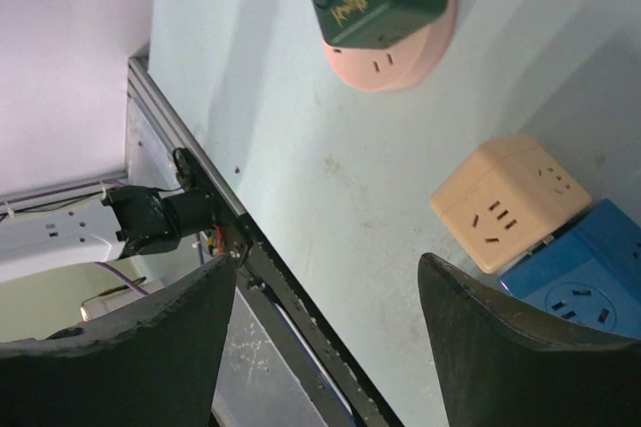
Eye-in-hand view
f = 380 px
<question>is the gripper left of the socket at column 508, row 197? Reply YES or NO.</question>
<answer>YES</answer>
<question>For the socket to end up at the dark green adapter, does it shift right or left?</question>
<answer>left</answer>
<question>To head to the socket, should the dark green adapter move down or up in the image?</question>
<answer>down</answer>
